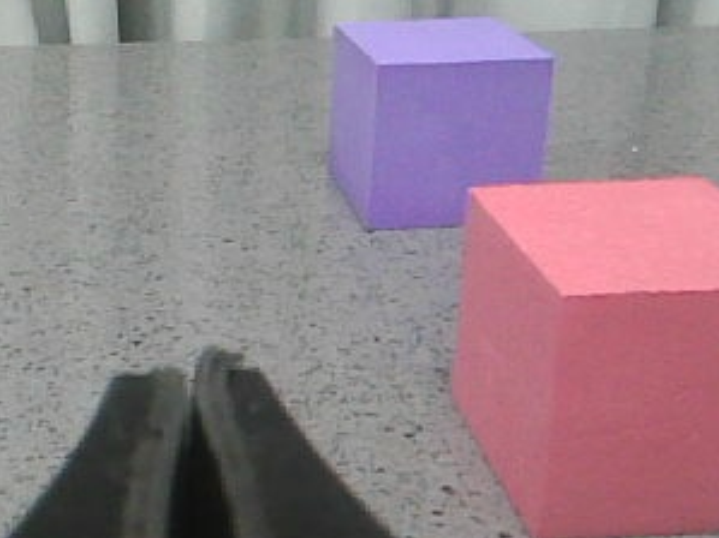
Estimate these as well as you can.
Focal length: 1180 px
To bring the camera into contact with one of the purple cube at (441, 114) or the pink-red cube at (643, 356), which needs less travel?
the pink-red cube
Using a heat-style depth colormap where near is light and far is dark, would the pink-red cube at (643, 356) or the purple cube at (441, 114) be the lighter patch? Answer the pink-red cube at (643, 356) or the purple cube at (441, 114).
the pink-red cube
